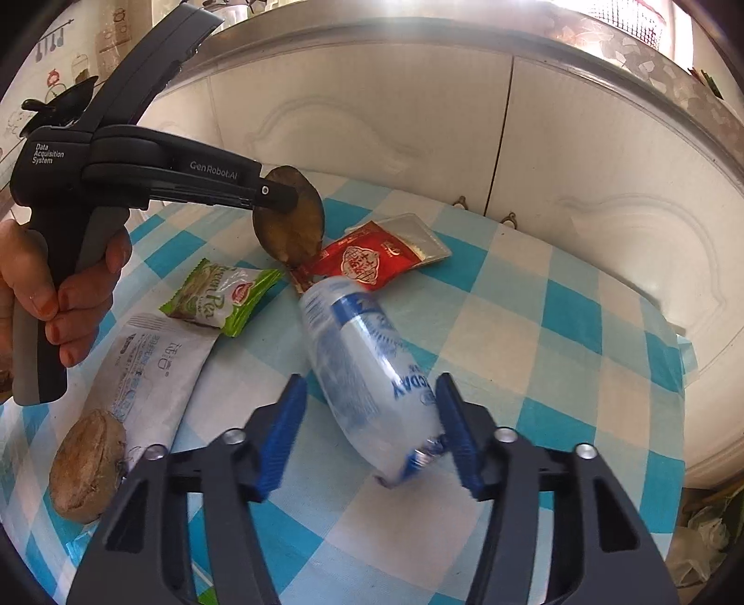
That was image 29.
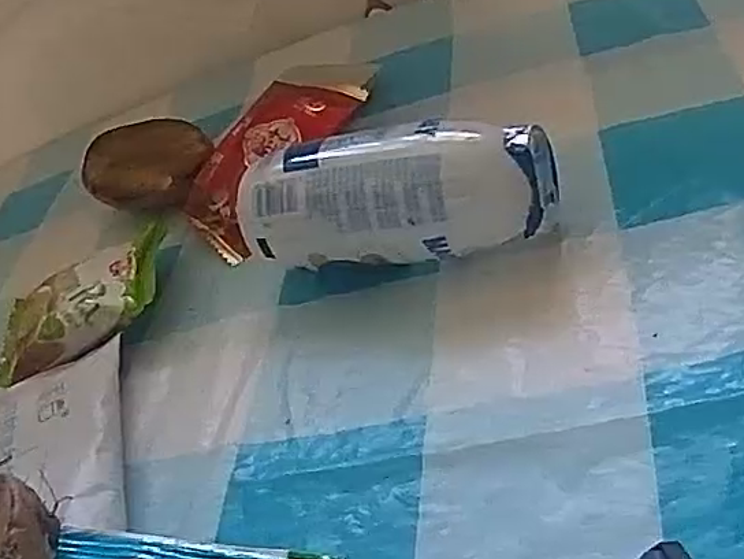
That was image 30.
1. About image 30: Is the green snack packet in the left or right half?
left
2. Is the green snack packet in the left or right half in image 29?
left
